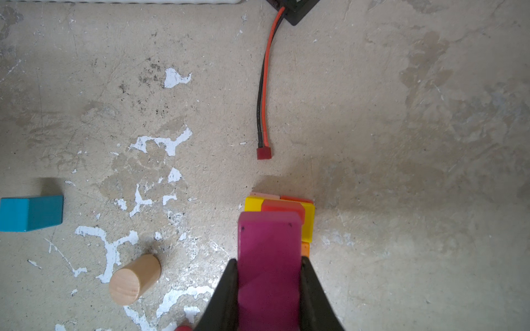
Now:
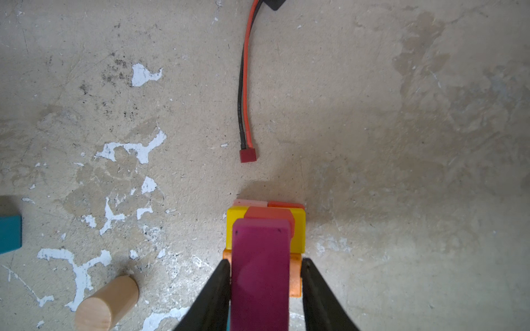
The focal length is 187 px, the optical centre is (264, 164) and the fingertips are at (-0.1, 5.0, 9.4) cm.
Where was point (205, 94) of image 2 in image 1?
[228, 97]
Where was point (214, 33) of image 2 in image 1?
[238, 44]
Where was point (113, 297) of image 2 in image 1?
[141, 271]
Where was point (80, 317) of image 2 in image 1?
[113, 285]
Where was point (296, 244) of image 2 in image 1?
[304, 233]
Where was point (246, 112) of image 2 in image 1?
[263, 115]
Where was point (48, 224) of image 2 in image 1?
[86, 204]
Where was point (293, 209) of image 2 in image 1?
[304, 203]
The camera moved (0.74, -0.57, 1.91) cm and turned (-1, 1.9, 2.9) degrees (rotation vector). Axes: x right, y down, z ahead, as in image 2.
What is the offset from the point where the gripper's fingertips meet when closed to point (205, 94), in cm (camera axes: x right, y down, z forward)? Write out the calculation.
Match in image 1: (228, 97)
Lens distortion: small
Without the rotation = (228, 97) rotated by (1, -1.9, -2.9) degrees = (218, 95)
Disparity in x = 218 - 205 = 13 px
Pixels from centre = 218 - 264 = -46 px
Depth = (focal length · move right - pixels from centre · move ahead) / disparity = (187 · 0.74 - (-46) · 1.91) / 13 = (138.38 - (-87.86)) / 13 = 226.24 / 13 = 17.4 cm
Right of the camera ≈ -5.5 cm
Down from the camera ≈ -6.1 cm
From the fingertips = (right, down, depth) - fingertips = (-5.5, -6.1, 17.4) - (-0.1, 5.0, 9.4) = (-5.4, -11.1, 8.0) cm
Is that point where the fingertips would close? no
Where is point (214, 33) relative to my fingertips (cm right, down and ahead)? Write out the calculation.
Match in image 1: (238, 44)
Lens distortion: small, but non-square pixels can throw off triangulation
Estimated depth ≈ 17.5 cm
Right of the camera ≈ -4.7 cm
Down from the camera ≈ -11.5 cm
From the fingertips = (right, down, depth) - fingertips = (-4.7, -11.5, 17.5) - (-0.1, 5.0, 9.4) = (-4.6, -16.5, 8.1) cm
Is that point where the fingertips would close? no
